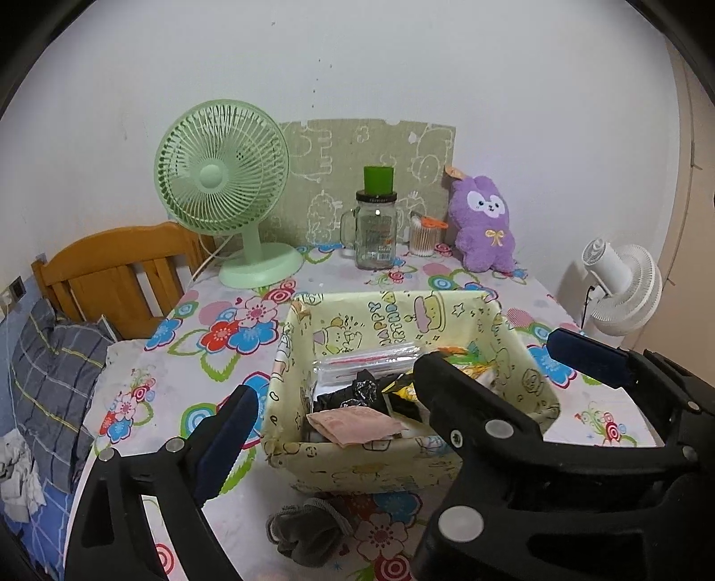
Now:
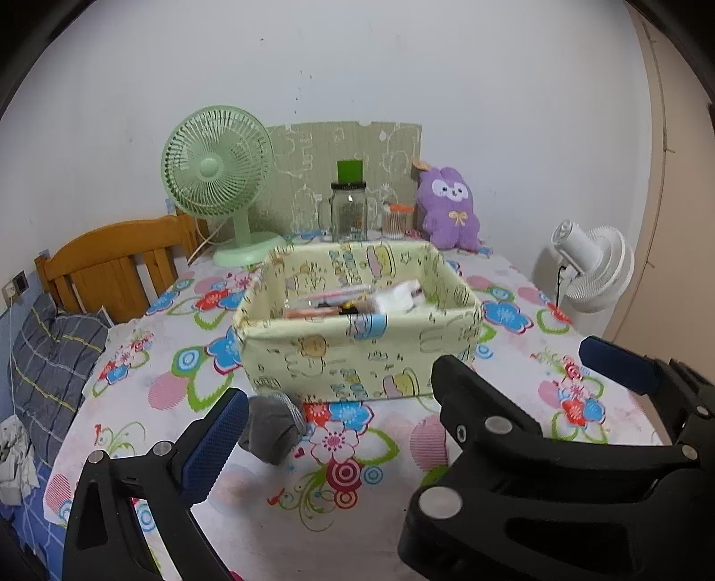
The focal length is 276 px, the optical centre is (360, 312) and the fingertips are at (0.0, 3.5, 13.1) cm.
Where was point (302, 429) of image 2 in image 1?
[348, 532]
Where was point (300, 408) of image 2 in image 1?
[346, 512]
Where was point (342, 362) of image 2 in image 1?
[398, 473]
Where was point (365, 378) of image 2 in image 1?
[420, 478]
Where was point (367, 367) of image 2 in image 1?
[425, 472]
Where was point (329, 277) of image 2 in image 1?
[367, 332]
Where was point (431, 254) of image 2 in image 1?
[491, 311]
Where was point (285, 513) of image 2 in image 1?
out of view
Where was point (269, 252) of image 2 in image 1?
[293, 304]
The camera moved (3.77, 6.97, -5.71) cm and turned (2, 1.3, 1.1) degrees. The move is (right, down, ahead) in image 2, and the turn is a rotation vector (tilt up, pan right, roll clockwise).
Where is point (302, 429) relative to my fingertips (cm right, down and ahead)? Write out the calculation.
In image 1: (348, 532)
Lens distortion: too large to triangulate
Depth ≈ 20.1 cm
Right of the camera ≈ -4.6 cm
Down from the camera ≈ 9.3 cm
From the fingertips = (right, down, depth) − fingertips = (-4.6, 9.3, 20.1) − (0.0, 3.5, 13.1) = (-4.6, 5.8, 7.0) cm
If I closed now, would that point be between the fingertips? no
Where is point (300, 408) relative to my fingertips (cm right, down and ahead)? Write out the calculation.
In image 1: (346, 512)
Lens distortion: too large to triangulate
Depth ≈ 20.9 cm
Right of the camera ≈ -4.8 cm
Down from the camera ≈ 7.8 cm
From the fingertips = (right, down, depth) − fingertips = (-4.8, 7.8, 20.9) − (0.0, 3.5, 13.1) = (-4.8, 4.3, 7.8) cm
If I closed now, would that point be between the fingertips? no
